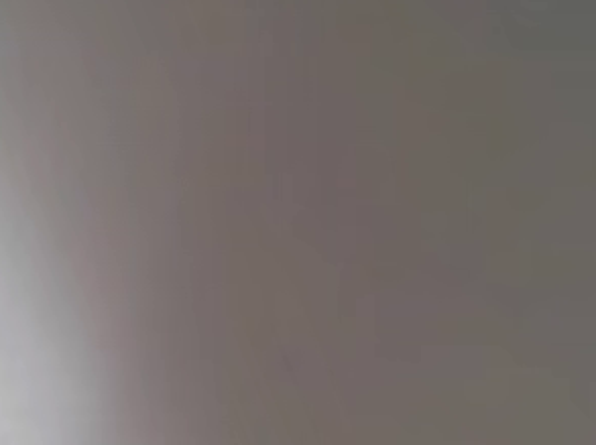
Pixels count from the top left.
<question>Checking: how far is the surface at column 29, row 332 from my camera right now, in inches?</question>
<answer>1.9</answer>
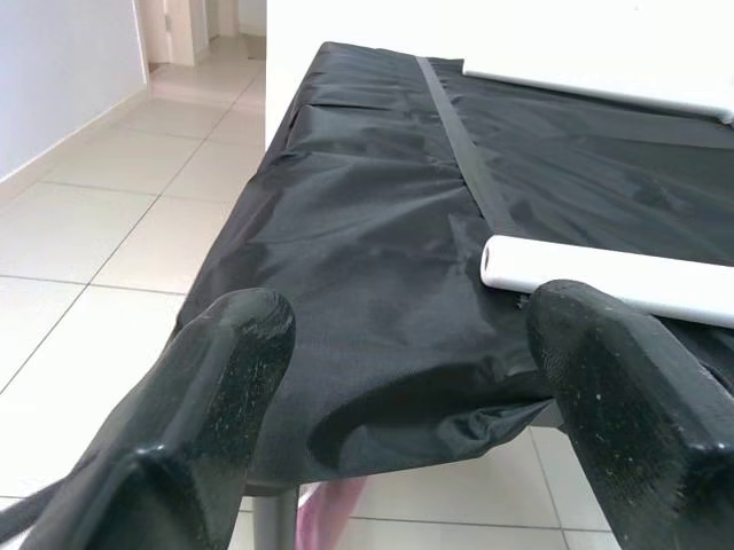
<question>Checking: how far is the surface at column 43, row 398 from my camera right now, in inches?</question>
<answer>33.8</answer>
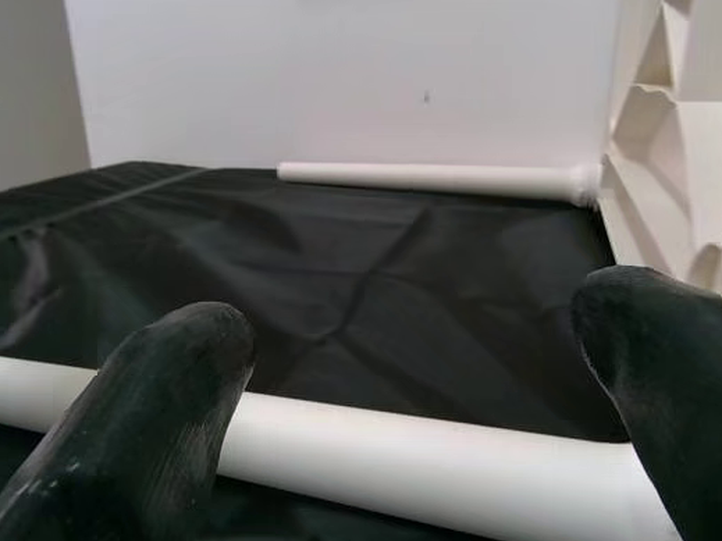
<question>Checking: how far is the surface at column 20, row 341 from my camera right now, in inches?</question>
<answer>10.4</answer>
